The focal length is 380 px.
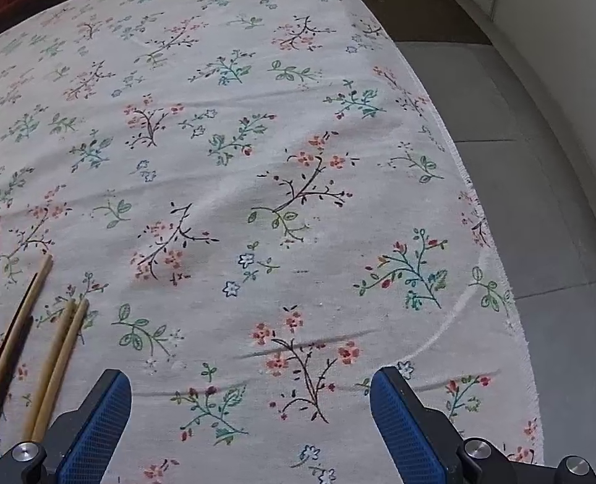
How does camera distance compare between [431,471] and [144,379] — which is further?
[144,379]

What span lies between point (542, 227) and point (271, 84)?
530mm

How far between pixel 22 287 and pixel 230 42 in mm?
261

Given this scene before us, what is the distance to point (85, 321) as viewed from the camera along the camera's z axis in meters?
0.198

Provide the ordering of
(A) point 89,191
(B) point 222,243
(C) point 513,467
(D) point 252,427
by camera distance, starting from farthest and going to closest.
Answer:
(A) point 89,191 → (B) point 222,243 → (D) point 252,427 → (C) point 513,467

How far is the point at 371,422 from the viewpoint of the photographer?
166 mm

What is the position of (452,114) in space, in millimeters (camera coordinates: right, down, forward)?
(300, -246, 665)

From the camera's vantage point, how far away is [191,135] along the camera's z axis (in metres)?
0.254

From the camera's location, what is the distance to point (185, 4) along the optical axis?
0.341 m

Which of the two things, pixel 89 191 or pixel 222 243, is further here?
pixel 89 191

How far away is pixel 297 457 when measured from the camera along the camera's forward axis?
160 mm

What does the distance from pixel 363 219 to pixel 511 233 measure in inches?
18.22

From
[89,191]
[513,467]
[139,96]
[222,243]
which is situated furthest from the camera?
[139,96]

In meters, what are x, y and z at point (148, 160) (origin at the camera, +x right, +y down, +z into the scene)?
(-0.103, -0.059, 0.249)

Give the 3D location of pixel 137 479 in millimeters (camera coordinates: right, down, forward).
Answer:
(-80, 121, 155)

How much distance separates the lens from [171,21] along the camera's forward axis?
12.87 inches

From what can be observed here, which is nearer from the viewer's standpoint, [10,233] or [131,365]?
[131,365]

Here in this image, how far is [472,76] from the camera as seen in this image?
716 mm

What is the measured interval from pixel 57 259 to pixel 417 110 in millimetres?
275

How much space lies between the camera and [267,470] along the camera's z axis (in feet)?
0.517

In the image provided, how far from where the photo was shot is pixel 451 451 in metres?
0.073

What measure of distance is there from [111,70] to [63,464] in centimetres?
34.3

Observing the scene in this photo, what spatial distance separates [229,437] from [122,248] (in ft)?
0.428
